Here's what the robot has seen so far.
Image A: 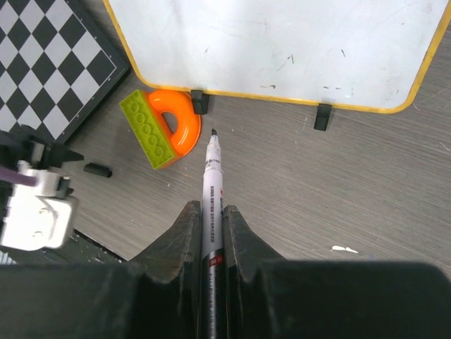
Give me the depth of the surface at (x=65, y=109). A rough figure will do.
43 centimeters
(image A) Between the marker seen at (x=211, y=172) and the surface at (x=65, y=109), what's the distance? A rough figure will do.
36 centimeters
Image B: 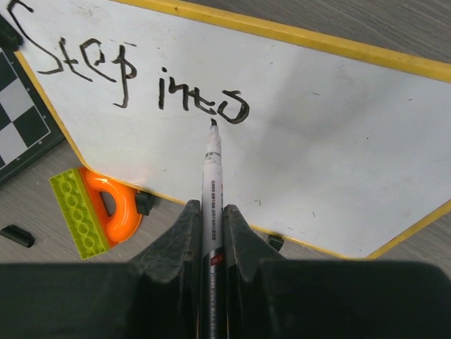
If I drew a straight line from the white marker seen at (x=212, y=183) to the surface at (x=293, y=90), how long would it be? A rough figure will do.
6 centimeters
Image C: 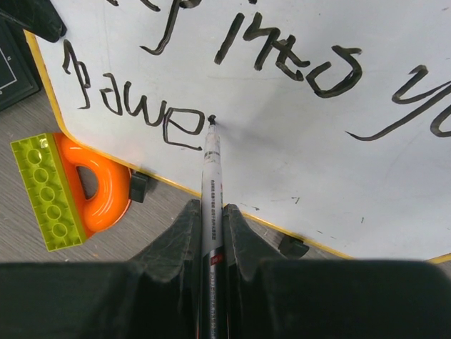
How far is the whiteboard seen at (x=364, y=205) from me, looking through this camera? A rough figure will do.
19 centimeters
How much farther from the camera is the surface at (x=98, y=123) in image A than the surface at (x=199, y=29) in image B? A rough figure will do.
29 centimeters
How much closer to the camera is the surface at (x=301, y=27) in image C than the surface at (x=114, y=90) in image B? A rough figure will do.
8 centimeters
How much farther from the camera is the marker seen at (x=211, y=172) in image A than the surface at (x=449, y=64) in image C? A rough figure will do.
4 centimeters
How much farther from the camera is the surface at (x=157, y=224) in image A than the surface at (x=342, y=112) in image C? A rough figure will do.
28 centimeters
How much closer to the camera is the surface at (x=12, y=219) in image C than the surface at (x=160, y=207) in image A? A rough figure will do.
13 centimeters
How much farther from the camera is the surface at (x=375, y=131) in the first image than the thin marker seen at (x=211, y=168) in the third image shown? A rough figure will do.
18 centimeters
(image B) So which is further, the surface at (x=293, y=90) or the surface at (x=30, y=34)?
the surface at (x=30, y=34)
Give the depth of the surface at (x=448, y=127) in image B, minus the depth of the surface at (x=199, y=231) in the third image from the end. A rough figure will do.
2 centimeters
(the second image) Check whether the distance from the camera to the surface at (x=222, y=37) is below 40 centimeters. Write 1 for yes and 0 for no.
1
